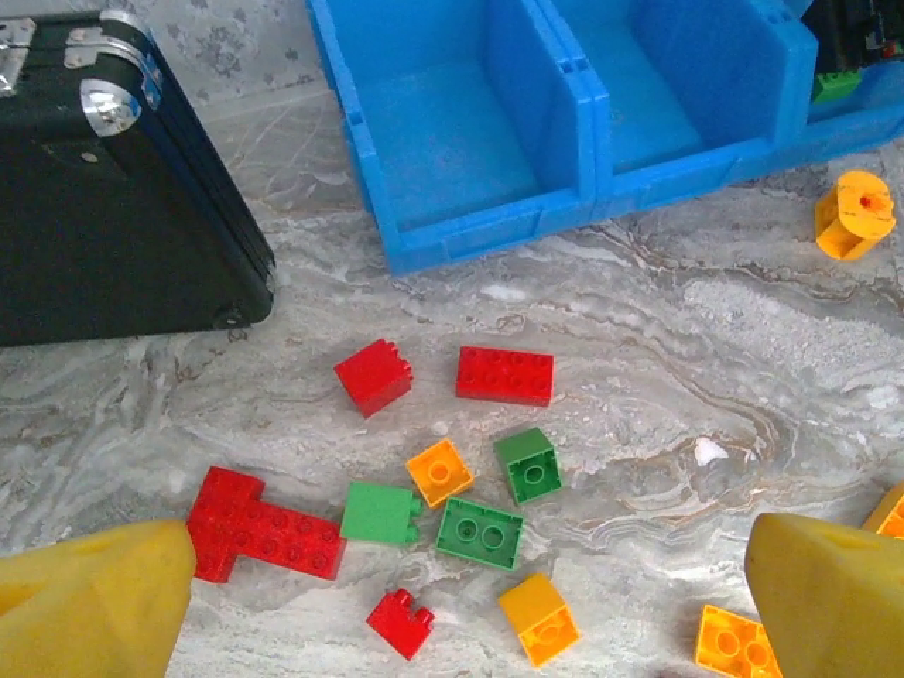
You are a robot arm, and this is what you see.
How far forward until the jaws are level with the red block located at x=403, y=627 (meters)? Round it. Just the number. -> 0.13
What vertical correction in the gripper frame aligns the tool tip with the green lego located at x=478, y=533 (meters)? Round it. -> 0.17 down
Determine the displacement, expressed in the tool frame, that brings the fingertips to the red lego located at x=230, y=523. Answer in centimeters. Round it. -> 14 to the left; 17 down; 18 forward
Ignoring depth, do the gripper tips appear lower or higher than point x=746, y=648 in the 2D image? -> Higher.
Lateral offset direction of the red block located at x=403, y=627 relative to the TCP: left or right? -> left
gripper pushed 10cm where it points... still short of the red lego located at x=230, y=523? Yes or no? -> Yes.
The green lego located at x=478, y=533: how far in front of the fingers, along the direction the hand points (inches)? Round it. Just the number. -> 7
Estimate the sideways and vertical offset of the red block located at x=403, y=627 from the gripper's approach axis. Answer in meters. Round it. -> 0.03 to the left; 0.20 down
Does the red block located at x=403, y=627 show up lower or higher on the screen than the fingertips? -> Lower.
